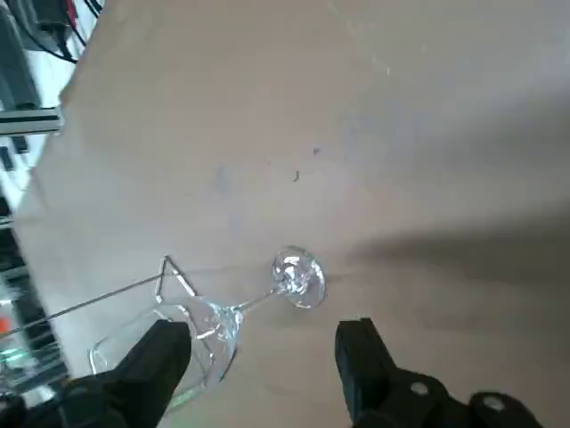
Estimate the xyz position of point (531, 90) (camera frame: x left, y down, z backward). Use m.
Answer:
(-0.136, -0.071, -0.191)

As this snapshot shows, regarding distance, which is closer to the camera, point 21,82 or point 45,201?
point 21,82

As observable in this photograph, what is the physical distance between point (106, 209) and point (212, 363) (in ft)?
1.28

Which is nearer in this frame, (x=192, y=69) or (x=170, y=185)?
(x=192, y=69)

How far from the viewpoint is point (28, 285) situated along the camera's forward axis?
4.34 metres

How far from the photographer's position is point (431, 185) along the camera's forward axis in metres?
0.24

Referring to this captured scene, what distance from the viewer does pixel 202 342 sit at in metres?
0.56

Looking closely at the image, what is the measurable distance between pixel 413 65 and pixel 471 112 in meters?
0.05

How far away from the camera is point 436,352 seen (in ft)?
0.91

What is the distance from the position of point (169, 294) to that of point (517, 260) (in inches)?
21.15

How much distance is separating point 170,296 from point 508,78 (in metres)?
0.57

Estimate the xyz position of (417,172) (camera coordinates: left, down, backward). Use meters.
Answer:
(-0.094, -0.032, -0.249)

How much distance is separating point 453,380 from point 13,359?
17.610 feet

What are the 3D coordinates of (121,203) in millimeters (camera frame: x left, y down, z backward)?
(313, -26, -647)

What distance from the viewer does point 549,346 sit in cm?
22.1

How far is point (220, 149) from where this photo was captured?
400mm

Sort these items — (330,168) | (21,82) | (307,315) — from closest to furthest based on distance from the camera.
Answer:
1. (330,168)
2. (307,315)
3. (21,82)

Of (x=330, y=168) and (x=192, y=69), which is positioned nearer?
(x=330, y=168)

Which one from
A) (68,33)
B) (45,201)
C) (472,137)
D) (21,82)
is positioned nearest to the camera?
(472,137)

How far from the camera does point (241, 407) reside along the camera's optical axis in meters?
0.54

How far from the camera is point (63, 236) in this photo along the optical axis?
1018mm

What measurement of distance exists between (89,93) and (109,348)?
0.75m

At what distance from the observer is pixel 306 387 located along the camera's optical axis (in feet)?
1.34
